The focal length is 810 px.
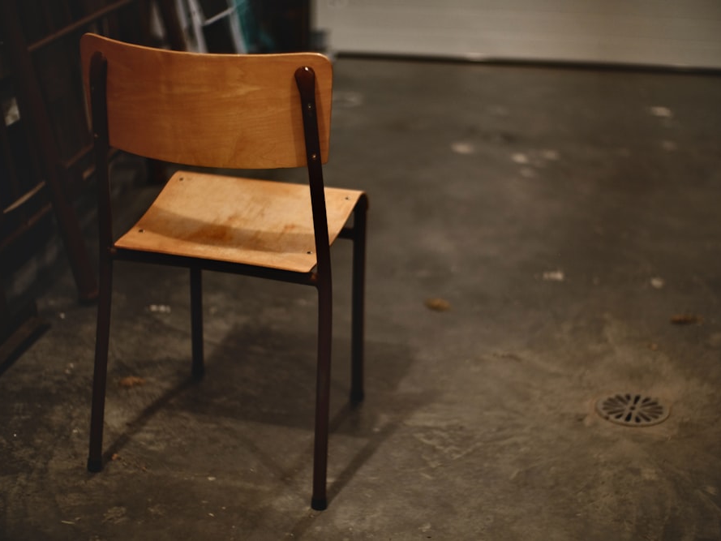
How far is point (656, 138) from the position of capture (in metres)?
4.29

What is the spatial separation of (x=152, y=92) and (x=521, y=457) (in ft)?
4.01

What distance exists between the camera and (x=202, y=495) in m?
1.89

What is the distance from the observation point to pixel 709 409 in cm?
220

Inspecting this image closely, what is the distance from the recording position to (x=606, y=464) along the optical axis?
200 cm

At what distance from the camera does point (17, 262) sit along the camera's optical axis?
284cm

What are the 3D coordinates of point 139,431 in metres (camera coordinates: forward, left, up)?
(2.11, 0.57, -0.42)

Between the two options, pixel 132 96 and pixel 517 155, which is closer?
pixel 132 96

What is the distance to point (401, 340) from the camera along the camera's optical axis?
2548 mm

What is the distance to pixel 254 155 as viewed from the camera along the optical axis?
1600 millimetres

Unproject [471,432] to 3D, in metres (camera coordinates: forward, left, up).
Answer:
(2.12, -0.29, -0.42)

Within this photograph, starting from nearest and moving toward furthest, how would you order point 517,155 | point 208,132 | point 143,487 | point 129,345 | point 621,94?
1. point 208,132
2. point 143,487
3. point 129,345
4. point 517,155
5. point 621,94

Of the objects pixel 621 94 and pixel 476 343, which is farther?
pixel 621 94

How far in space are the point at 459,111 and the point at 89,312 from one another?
270 centimetres

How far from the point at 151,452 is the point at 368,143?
2485mm

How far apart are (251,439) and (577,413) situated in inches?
34.4

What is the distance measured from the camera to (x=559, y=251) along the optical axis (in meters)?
3.10

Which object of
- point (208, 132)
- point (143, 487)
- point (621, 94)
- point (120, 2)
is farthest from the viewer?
point (621, 94)

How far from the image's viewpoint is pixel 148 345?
8.17ft

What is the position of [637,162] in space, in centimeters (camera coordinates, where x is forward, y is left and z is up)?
(397, -135, 53)

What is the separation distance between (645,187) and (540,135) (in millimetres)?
796

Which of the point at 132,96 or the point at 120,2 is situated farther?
the point at 120,2

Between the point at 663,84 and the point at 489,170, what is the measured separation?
2087 millimetres
